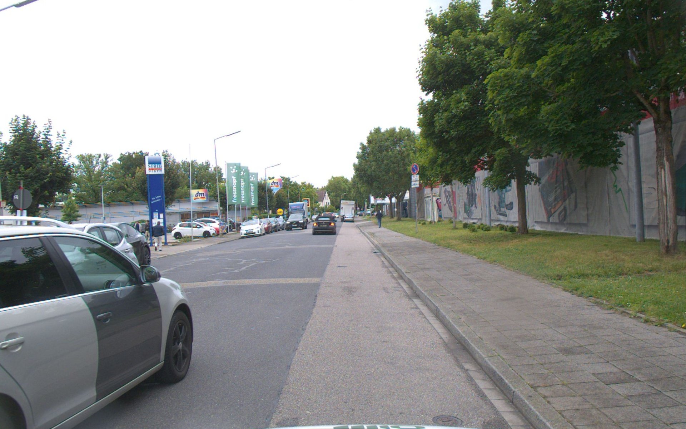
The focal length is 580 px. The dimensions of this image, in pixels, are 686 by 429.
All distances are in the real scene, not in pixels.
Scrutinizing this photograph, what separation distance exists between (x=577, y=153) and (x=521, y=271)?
295 cm

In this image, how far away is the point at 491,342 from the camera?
6.32 meters

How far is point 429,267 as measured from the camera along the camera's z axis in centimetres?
1403

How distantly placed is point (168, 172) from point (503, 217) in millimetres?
26345

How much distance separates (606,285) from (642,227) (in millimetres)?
8331

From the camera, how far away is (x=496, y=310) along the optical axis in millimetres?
7986

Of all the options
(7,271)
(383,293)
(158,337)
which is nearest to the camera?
(7,271)

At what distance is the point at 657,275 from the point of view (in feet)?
29.6

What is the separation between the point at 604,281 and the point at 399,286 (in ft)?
14.2

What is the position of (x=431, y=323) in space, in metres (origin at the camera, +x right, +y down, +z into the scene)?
(1.17, 1.51, 8.18)

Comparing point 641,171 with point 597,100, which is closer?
point 597,100

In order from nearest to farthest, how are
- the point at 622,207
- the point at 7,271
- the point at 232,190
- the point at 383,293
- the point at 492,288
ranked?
the point at 7,271 → the point at 492,288 → the point at 383,293 → the point at 622,207 → the point at 232,190

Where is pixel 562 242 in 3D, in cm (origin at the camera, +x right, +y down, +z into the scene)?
(616, 88, 1659)

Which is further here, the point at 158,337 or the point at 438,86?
the point at 438,86

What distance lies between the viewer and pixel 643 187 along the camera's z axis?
1712 centimetres

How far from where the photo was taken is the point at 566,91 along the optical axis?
15.1 meters

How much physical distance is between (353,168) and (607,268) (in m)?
56.0

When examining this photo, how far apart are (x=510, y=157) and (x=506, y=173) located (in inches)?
25.9

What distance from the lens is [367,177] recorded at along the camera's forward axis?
64.7 meters

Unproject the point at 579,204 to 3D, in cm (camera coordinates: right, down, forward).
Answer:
(871, -25, 2174)

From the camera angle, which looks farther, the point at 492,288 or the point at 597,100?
the point at 597,100

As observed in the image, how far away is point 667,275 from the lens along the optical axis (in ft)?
29.1

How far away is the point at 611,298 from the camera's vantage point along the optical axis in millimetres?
7995
